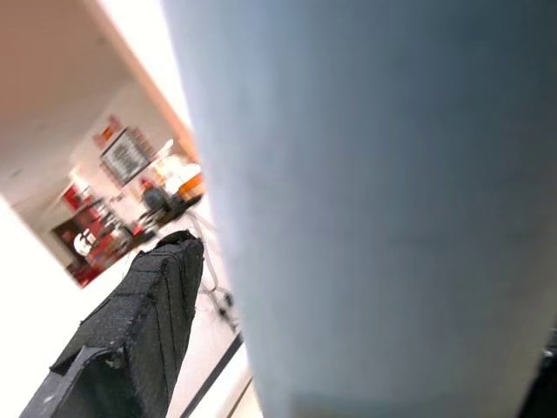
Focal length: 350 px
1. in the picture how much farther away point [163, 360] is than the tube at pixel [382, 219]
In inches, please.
1.2 inches.
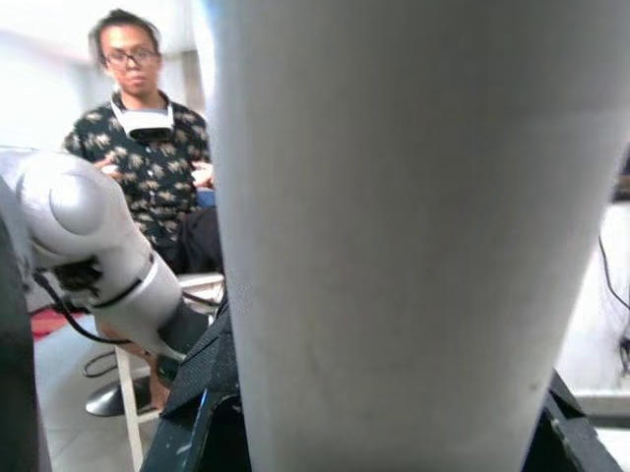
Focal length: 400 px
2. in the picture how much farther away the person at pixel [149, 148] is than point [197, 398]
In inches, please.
47.6 inches.
